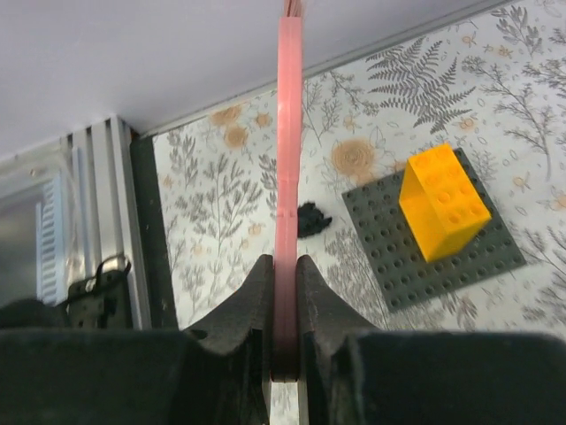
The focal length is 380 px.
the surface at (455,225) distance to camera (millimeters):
261
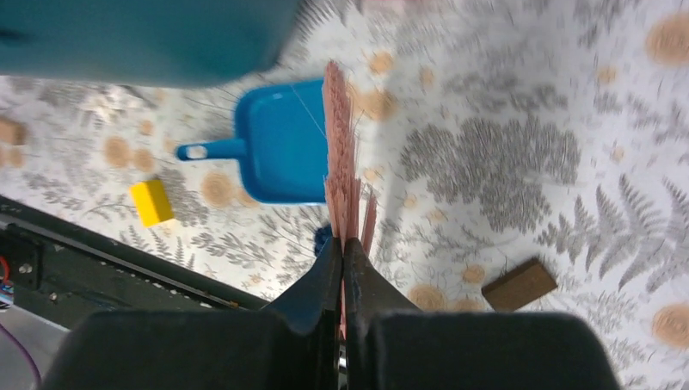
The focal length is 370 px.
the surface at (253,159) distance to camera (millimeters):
401
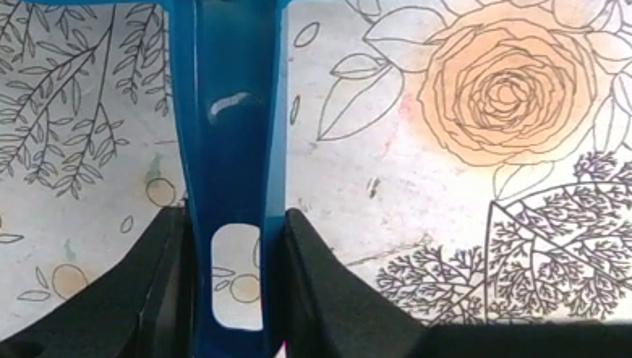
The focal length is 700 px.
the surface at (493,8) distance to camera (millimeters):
154
